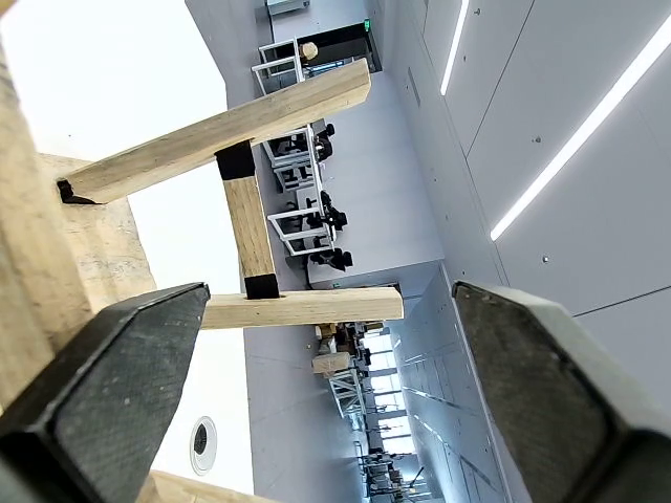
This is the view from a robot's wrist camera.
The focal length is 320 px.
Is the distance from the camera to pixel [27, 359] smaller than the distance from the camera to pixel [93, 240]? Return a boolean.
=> true
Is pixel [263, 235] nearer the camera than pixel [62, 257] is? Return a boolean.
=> false
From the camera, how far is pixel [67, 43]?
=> Pixel [67, 43] sits 24.6 cm from the camera.
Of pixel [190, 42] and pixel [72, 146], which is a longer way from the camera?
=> In this photo, of pixel [190, 42] and pixel [72, 146], the more distant one is pixel [190, 42].
